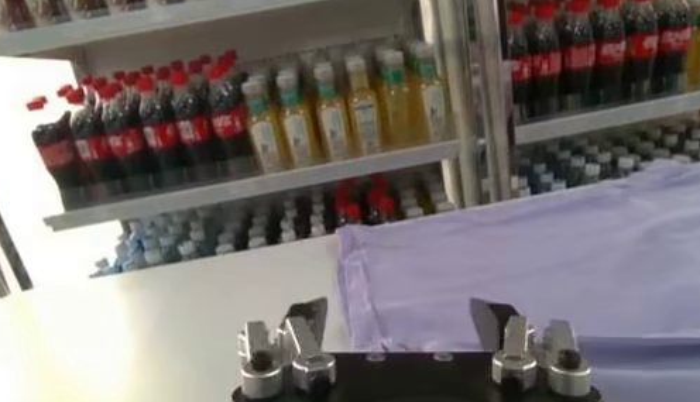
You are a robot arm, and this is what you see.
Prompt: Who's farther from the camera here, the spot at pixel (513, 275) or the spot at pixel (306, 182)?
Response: The spot at pixel (306, 182)

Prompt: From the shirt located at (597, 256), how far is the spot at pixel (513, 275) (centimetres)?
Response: About 7.1 cm

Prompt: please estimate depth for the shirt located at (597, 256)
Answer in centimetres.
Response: About 35.8 cm

